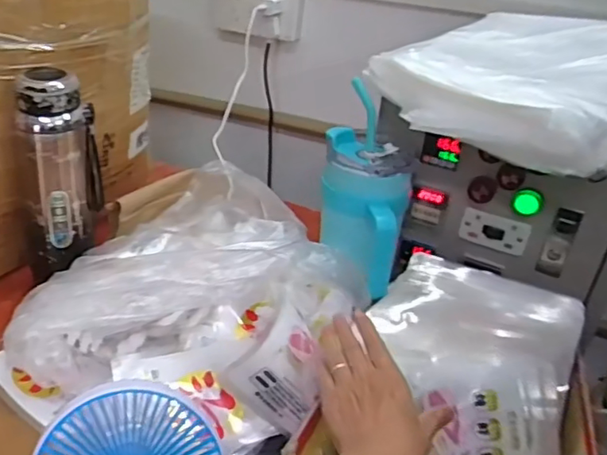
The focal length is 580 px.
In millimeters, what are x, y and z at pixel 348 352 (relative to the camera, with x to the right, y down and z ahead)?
(39, 115, 547)

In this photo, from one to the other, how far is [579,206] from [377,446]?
383 mm

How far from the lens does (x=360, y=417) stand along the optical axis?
48.1 cm

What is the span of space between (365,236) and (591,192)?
0.244 m

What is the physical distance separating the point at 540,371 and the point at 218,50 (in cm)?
86.8

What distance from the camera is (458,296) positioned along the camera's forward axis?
68.4 cm

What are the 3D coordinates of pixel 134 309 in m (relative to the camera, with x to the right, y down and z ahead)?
(-0.187, 0.090, 0.619)

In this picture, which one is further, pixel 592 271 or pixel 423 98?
pixel 592 271

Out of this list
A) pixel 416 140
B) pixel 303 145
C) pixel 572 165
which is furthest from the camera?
pixel 303 145

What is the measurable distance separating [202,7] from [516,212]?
2.556ft

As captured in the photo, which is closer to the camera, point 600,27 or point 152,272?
point 152,272

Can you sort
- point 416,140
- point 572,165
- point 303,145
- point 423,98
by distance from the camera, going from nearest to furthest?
point 572,165 → point 423,98 → point 416,140 → point 303,145

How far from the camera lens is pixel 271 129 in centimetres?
118.4

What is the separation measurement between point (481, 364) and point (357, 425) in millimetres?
197

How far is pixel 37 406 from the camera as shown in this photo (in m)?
0.629

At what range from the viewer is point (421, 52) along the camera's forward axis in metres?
0.652

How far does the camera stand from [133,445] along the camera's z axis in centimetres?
48.8

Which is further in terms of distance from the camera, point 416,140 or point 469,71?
point 416,140

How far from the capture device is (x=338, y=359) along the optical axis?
0.544 metres

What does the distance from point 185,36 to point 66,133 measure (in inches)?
24.24

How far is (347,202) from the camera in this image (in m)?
0.672

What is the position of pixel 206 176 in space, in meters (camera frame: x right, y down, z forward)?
(-0.151, -0.078, 0.876)

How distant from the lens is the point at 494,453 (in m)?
0.590
